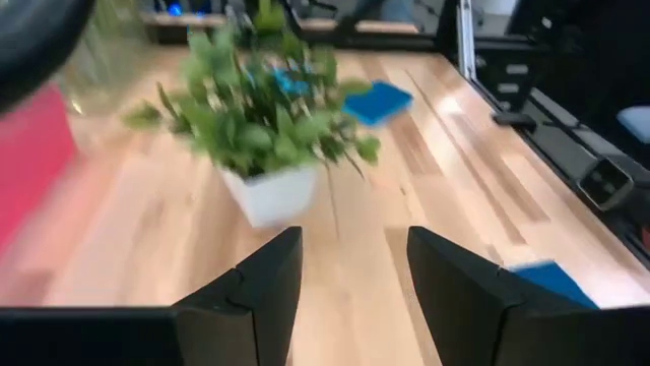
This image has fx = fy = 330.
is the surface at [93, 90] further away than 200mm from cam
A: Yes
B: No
A
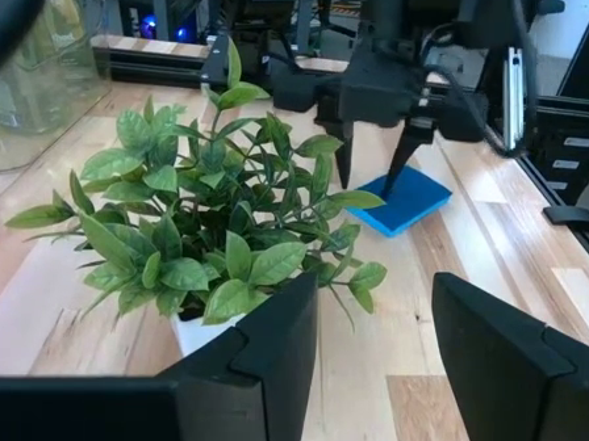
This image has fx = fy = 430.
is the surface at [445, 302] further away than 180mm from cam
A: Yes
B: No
B
